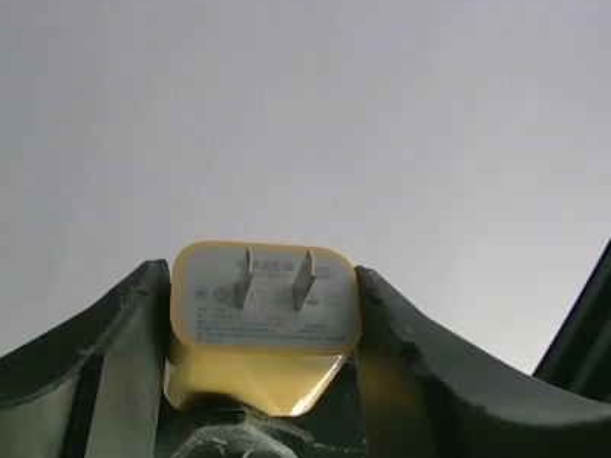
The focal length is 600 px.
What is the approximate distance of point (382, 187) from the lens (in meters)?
0.796

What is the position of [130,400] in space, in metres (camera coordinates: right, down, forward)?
(-0.030, 0.029, 0.102)

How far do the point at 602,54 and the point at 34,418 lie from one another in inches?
34.61

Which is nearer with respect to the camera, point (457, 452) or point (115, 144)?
point (457, 452)

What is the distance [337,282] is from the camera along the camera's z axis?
13.5 cm

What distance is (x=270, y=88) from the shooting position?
713mm

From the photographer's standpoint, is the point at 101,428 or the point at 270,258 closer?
the point at 101,428

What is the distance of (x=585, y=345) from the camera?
7.260 ft

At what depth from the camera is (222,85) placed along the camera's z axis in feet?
2.295

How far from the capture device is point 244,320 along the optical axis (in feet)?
0.414

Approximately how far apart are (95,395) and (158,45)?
646 mm

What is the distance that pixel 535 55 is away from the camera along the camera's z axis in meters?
0.771

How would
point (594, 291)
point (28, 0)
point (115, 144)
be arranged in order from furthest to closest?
point (594, 291)
point (115, 144)
point (28, 0)

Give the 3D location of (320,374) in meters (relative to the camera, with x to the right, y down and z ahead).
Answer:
(0.003, 0.033, 0.136)

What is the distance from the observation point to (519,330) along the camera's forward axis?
3.090ft

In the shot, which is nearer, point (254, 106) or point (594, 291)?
point (254, 106)

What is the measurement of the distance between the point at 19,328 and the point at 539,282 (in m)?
0.740

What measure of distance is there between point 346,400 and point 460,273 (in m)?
0.668

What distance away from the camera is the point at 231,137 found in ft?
2.381

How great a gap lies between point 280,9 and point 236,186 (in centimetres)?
22.0

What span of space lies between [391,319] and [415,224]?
2.405 feet

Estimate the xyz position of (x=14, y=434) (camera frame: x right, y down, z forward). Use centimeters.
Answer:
(-2.7, 1.9, 5.5)

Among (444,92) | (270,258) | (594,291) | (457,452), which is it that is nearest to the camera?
(457,452)
